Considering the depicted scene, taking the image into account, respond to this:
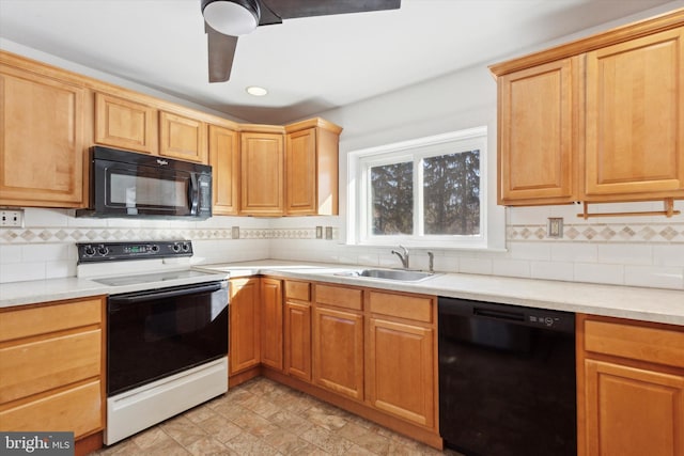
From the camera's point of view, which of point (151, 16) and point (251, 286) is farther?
point (251, 286)

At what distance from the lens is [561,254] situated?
1962mm

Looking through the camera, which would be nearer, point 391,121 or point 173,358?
point 173,358

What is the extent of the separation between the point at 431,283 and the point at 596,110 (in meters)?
1.20

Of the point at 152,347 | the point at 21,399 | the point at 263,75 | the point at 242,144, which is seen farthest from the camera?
the point at 242,144

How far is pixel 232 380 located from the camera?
2.53 metres

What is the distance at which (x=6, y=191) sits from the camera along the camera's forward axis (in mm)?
1762

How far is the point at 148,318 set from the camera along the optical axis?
1.98 meters

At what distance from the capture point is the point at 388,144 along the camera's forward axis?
8.99ft

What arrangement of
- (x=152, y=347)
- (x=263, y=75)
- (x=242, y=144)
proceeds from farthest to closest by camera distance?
(x=242, y=144) > (x=263, y=75) > (x=152, y=347)

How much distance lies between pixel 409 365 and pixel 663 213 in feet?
4.84

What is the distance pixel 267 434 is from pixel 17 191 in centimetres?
196

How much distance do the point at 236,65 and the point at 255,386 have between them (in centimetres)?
239

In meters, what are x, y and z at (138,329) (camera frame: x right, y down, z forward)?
(-1.21, 0.60, 1.94)

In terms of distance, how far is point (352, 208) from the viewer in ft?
9.91

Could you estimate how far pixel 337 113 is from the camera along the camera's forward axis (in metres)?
3.09

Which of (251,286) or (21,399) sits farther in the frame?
(251,286)

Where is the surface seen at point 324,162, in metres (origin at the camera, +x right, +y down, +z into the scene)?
(-0.16, -0.58, 2.90)

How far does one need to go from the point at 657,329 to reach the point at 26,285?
3.05m

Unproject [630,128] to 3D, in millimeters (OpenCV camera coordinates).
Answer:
(1355, -467, 1542)

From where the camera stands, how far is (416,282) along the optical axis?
1.90 meters

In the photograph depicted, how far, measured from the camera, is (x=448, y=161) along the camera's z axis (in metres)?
2.58

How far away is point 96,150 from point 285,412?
2.06 meters
